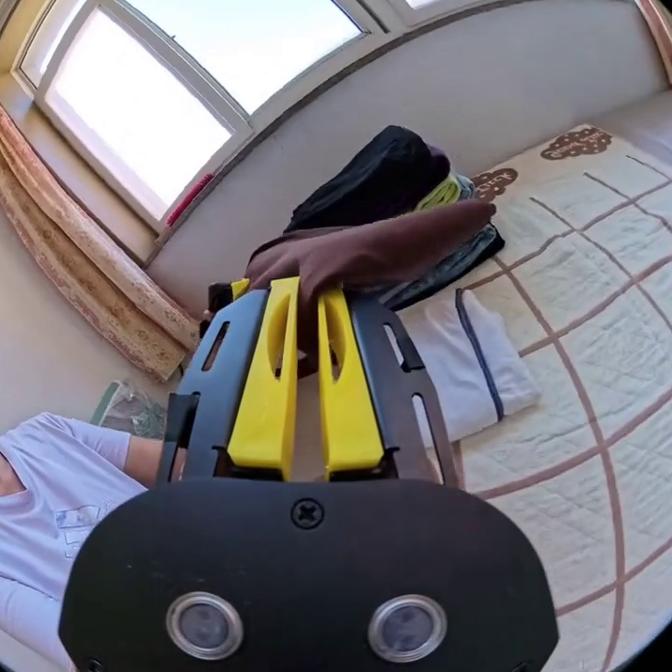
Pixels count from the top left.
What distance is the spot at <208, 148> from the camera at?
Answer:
0.798 metres.
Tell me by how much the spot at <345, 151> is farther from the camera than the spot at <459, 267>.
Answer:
0.157 metres.
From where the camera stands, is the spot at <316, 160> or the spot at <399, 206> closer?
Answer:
The spot at <399, 206>.
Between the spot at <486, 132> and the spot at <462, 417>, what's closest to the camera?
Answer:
The spot at <462, 417>.
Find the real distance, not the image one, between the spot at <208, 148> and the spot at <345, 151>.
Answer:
0.578 metres.
